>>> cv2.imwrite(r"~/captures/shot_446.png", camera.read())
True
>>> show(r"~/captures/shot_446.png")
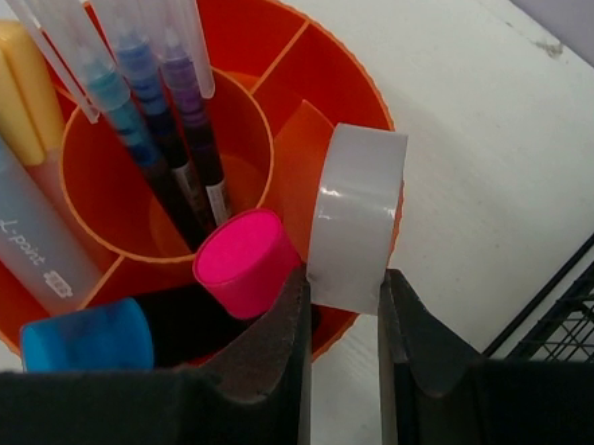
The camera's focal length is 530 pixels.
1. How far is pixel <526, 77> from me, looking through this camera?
29.0 cm
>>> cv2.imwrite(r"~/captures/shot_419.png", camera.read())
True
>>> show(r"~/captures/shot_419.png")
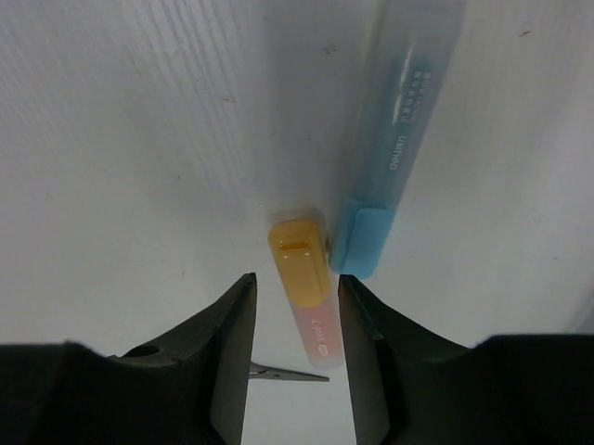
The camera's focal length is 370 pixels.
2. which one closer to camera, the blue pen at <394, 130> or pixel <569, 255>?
the blue pen at <394, 130>
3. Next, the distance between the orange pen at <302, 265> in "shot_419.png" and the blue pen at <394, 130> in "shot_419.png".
7.1 cm
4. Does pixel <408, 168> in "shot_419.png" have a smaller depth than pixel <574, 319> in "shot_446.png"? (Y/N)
Y
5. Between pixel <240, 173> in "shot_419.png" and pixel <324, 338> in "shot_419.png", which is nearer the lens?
pixel <240, 173> in "shot_419.png"
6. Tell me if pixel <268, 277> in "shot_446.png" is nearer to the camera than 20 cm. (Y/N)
Y
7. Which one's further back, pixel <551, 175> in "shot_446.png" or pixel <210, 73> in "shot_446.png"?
pixel <551, 175> in "shot_446.png"
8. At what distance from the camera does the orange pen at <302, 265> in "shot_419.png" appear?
16.7 cm
